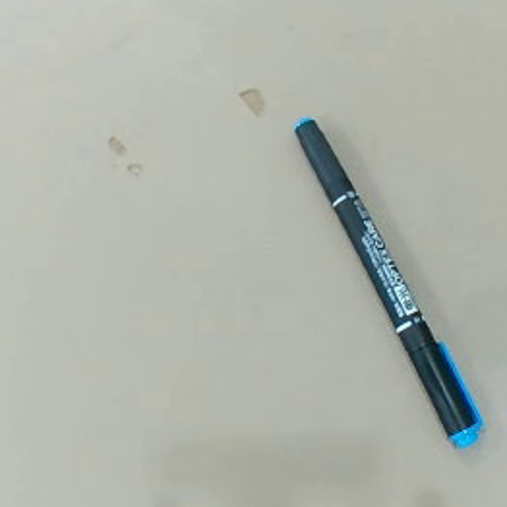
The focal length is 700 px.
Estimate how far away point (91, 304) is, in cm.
26.6
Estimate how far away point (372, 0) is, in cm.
26.3
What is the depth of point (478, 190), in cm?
24.9
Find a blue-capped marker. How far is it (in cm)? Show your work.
Pixel: (430, 355)
Edge pixels: (309, 118), (472, 442)
Size in the image = √((472 − 309)² + (442 − 118)²) = 363 px
True size ≈ 13.2 cm
Depth = focal length × true size / size in the image = 700 × 13.2 / 363 = 25.5 cm
